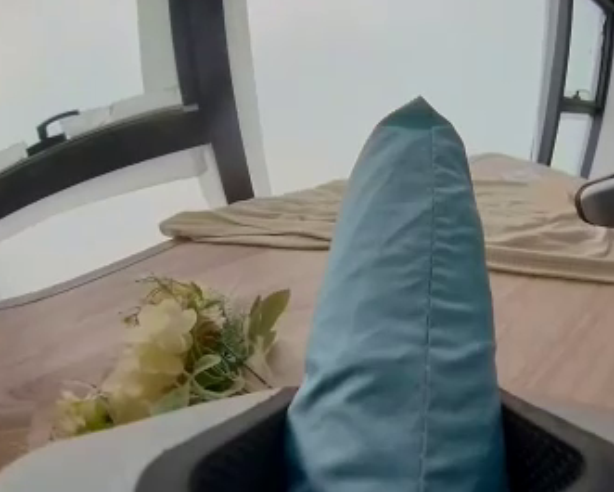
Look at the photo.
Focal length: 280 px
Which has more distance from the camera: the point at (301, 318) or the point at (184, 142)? the point at (184, 142)
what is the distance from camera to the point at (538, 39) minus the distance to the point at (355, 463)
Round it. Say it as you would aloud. eighty-six centimetres
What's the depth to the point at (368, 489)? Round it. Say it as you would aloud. seven centimetres
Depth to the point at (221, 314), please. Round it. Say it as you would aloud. twenty-three centimetres
